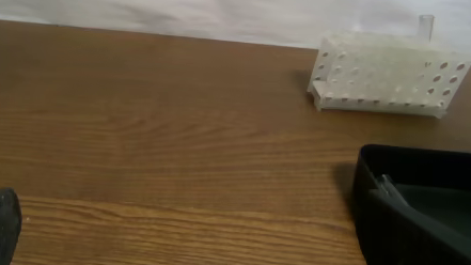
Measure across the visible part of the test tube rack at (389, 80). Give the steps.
Actual span: about 19.1 cm
Edge pixels: (316, 58), (468, 69)
Span in pixels = sqrt((468 - 316)^2 + (69 - 58)^2) = 152 px
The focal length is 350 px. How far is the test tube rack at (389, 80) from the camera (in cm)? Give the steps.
Distance from the camera = focal length * actual span / span in pixels = 350 * 19.1 / 152 = 44.0 cm
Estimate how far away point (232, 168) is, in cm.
35.8
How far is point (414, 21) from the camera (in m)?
0.607
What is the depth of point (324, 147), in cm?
39.9
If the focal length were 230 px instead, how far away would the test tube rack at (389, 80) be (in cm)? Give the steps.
Distance from the camera = focal length * actual span / span in pixels = 230 * 19.1 / 152 = 28.9 cm
